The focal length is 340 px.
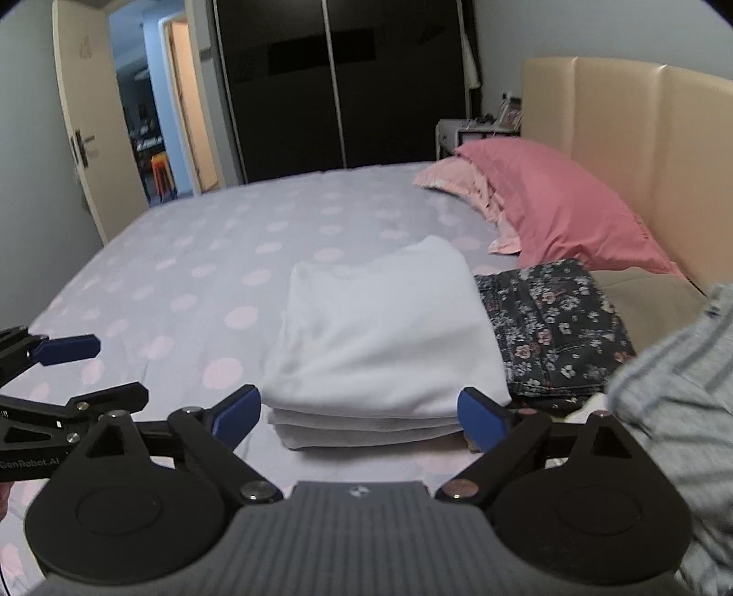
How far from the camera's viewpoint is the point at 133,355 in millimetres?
570

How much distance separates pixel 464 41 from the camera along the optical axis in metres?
1.676

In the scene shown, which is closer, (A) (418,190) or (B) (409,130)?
(A) (418,190)

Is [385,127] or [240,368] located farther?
[385,127]

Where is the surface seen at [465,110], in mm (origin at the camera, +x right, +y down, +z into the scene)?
(698, -1354, 1986)

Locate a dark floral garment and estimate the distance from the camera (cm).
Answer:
(550,330), 39.7 cm

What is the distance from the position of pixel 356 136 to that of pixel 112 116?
6.017 feet

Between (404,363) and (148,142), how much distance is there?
4.337 m

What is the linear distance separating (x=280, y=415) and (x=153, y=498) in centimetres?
33.9

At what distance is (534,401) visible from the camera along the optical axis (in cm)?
35.8

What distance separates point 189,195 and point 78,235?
184.0 cm

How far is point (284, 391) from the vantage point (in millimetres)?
340

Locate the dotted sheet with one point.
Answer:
(193, 275)

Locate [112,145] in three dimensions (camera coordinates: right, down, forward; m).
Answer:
(-1.772, -1.150, 1.725)

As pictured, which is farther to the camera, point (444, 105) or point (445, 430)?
point (444, 105)

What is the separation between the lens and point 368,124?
2.081 meters

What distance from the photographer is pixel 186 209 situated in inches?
51.97

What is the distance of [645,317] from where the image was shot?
0.387 m

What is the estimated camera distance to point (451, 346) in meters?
0.367
